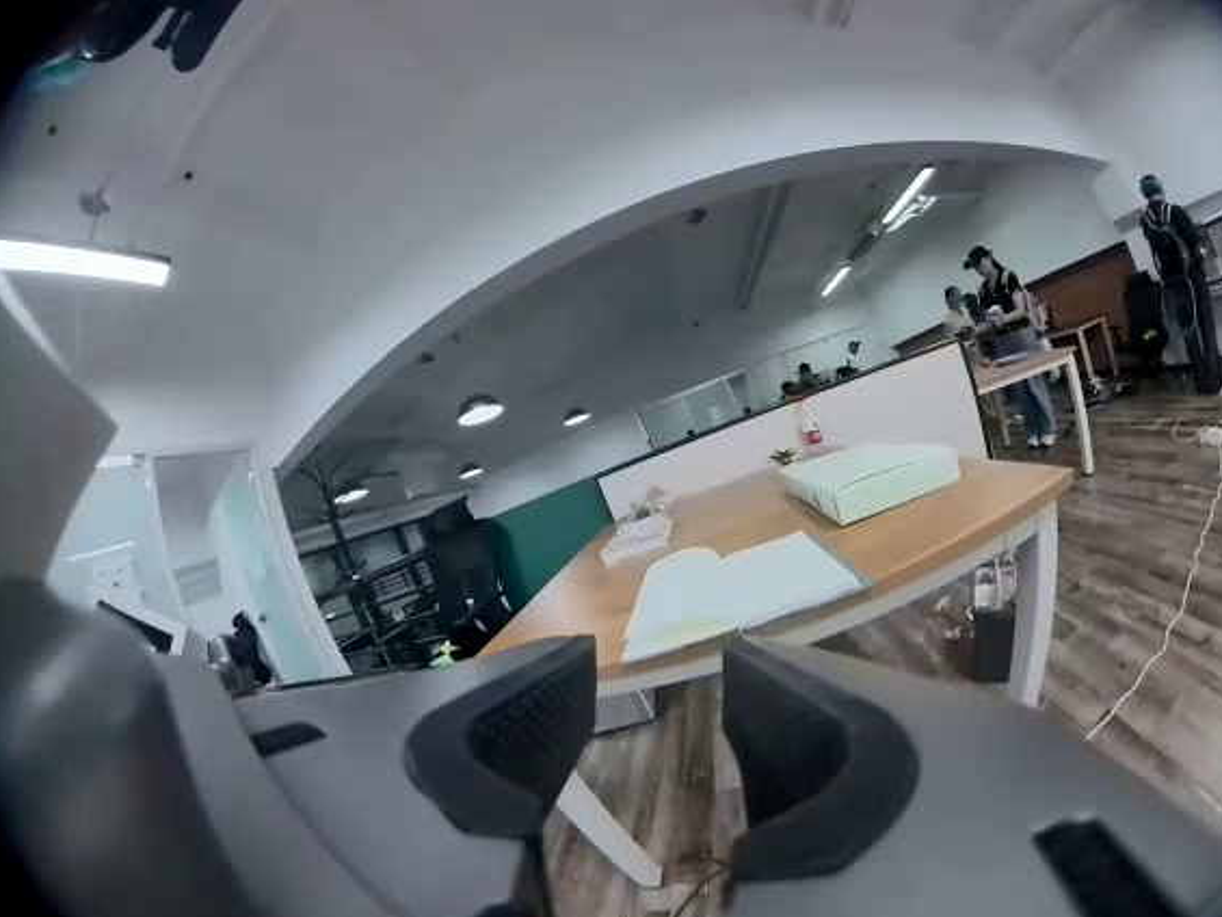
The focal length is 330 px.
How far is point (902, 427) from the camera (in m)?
1.173
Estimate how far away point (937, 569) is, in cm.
30.8
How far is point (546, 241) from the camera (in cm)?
136.0
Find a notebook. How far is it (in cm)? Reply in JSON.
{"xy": [736, 582], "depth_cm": 43.0}
